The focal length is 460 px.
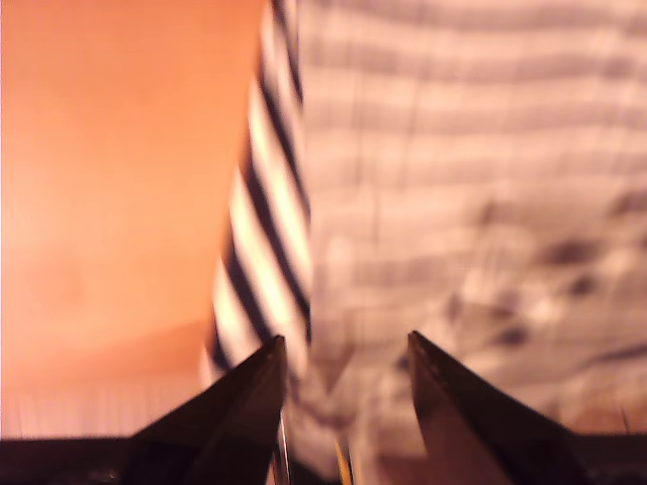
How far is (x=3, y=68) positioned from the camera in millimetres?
217

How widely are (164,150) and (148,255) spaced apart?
0.052 m

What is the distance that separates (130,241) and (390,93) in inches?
6.00

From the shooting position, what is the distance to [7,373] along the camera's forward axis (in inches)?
8.14

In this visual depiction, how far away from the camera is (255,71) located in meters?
0.234

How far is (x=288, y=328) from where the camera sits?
224 mm

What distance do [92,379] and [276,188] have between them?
0.407ft

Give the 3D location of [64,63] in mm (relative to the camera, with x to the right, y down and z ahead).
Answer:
(-130, -91, 221)

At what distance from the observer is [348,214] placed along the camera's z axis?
0.767ft

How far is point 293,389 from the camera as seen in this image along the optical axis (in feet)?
0.728

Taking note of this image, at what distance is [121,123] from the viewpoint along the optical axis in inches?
8.76

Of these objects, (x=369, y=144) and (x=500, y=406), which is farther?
(x=369, y=144)

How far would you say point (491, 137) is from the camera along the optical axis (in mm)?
251

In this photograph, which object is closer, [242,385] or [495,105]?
[242,385]

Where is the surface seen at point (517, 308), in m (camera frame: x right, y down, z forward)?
(0.096, 0.030, 0.242)

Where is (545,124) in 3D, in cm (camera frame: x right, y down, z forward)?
(11.8, -7.1, 25.7)

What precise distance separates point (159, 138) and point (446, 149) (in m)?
0.148

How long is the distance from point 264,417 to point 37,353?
0.158m

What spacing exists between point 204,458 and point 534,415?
5.9 cm

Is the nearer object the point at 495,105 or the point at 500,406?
the point at 500,406

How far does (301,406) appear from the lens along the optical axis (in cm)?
22.2
